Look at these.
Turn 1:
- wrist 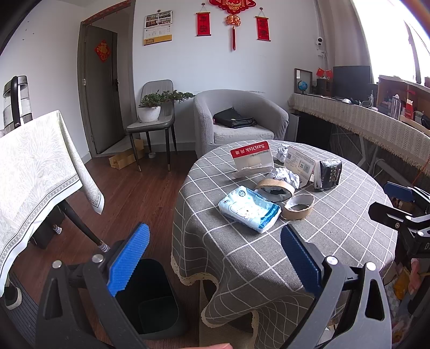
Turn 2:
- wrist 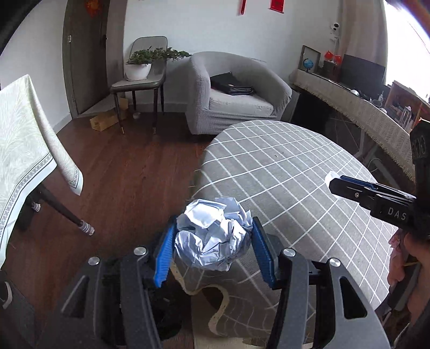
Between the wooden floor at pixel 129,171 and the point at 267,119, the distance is 100.0 centimetres.
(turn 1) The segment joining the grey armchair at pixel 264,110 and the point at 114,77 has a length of 241.6 centimetres.
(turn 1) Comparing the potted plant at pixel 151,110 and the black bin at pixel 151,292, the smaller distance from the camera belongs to the black bin.
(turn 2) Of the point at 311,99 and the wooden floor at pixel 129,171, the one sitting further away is the point at 311,99.
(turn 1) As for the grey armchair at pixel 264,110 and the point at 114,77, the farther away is the point at 114,77.
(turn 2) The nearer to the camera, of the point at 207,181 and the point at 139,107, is the point at 207,181.
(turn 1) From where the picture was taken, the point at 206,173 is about 32.8 centimetres away.
